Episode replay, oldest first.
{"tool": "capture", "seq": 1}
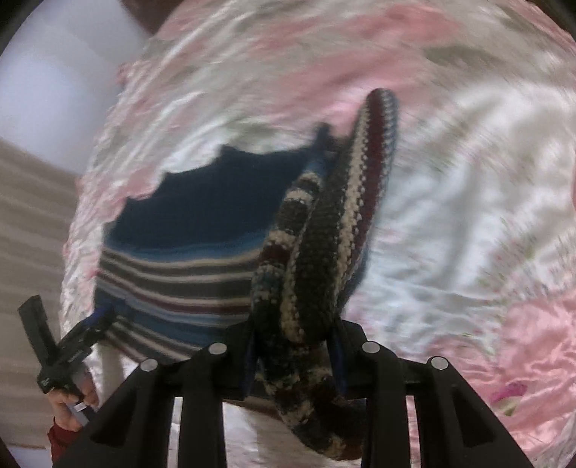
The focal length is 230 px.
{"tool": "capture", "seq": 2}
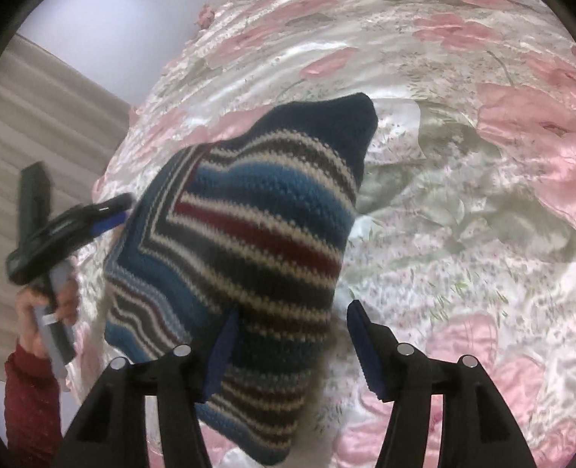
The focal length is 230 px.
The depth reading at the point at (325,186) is 13.2 centimetres.
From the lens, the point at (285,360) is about 12.6 centimetres away.
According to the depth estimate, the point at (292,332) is 12.8 centimetres from the camera.
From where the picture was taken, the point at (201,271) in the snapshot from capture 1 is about 23.9 centimetres away.
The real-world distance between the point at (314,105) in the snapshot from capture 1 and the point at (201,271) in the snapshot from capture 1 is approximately 23.7 centimetres.
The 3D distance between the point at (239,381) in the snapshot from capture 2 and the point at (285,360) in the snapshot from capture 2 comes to 3.4 centimetres.
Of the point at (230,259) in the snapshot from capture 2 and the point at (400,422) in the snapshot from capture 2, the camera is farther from the point at (230,259) in the snapshot from capture 2.
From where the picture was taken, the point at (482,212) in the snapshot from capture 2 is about 14.3 centimetres away.
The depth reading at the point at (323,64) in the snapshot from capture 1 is 27.0 centimetres.
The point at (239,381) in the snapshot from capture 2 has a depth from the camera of 12.4 centimetres.
